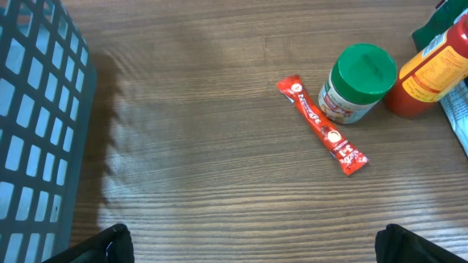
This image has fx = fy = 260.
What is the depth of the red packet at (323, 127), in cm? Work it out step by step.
True size ≈ 15.4 cm
Opposite edges: (283, 79), (358, 168)
Size in pixels = √((358 - 283)² + (168 - 79)²) = 116 px
Distance from the camera = focal length × true size / size in pixels = 260 × 15.4 / 116 = 34.5 cm
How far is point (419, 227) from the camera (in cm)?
31.3
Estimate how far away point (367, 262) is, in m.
0.30
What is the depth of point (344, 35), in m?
0.40
